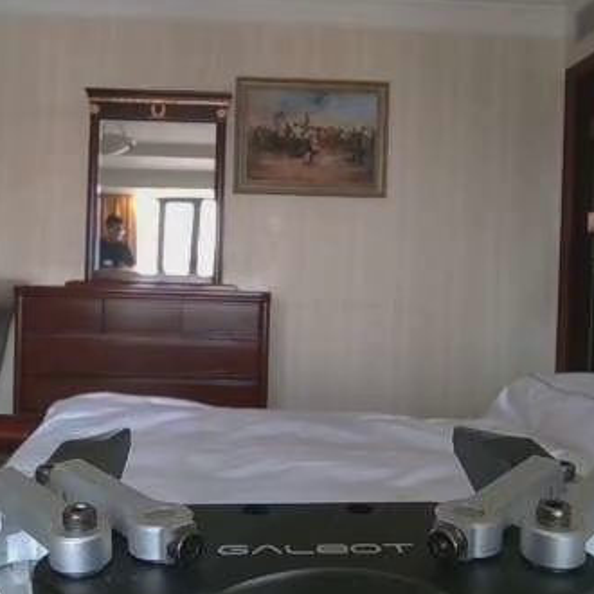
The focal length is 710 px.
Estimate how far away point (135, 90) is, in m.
3.607
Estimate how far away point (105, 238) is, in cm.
366.7
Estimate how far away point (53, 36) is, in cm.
369.0
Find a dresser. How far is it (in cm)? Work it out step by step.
Pixel: (146, 341)
Edge pixels: (17, 347), (267, 347)
Span in pixels = 267 − 17 = 250 px
Physical span ≈ 113.6 cm
Distance = focal length × physical span / span in pixels = 710 × 113.6 / 250 = 322.6 cm
